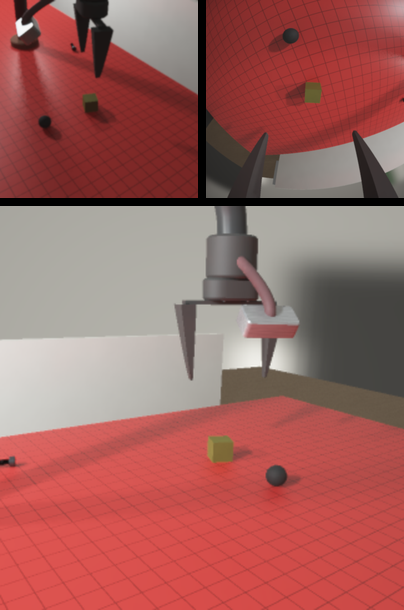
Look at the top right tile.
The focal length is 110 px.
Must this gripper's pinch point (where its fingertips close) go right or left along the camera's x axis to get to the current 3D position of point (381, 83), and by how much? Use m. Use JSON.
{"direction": "right", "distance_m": 0.180}

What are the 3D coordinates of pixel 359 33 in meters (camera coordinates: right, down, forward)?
(0.101, -0.123, 0.154)

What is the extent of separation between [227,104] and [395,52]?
1.559 feet

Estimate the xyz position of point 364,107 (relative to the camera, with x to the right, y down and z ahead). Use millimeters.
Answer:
(159, 24, 253)

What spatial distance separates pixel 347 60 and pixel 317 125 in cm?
19.2

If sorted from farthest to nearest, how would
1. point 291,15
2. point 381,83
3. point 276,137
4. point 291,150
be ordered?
point 291,150, point 276,137, point 381,83, point 291,15

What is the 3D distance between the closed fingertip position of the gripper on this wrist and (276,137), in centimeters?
25.5

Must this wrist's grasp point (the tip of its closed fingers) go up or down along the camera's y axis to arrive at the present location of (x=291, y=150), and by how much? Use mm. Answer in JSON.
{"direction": "down", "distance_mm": 165}

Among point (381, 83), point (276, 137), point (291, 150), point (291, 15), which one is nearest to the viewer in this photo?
point (291, 15)

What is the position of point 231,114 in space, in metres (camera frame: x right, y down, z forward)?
(-0.249, 0.053, 0.292)

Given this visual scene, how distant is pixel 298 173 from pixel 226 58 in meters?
0.67

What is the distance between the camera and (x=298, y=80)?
218 millimetres

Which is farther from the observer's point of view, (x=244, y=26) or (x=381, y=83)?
(x=381, y=83)

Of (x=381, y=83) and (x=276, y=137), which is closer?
(x=381, y=83)

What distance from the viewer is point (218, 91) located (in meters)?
0.24

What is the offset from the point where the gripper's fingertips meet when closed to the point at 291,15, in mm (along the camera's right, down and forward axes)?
(-32, -191, 19)

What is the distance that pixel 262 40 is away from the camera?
0.562 feet

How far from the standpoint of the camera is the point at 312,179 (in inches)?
18.86

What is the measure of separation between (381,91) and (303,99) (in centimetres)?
20.2

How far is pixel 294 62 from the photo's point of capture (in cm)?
19.7

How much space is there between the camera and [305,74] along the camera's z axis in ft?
0.69

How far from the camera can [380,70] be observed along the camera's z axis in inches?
7.52

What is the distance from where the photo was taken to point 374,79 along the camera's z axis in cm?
20.4

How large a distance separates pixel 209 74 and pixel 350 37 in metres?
0.36

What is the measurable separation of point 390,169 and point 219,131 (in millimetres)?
3076

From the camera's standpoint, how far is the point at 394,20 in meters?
0.12
